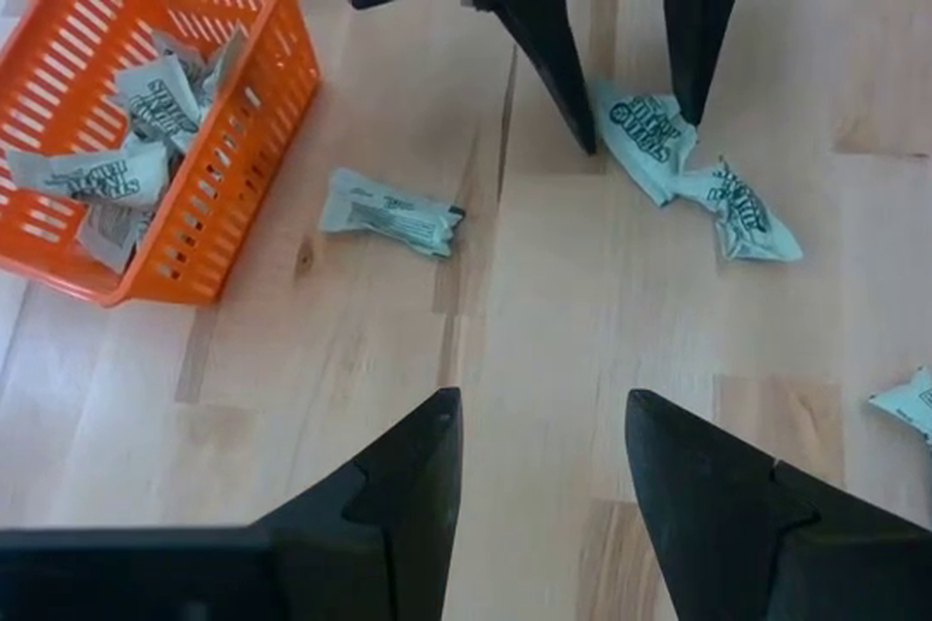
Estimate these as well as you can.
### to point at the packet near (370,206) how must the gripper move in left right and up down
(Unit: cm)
6.4 left / 1.8 up

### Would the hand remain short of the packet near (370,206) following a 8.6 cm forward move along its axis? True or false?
true

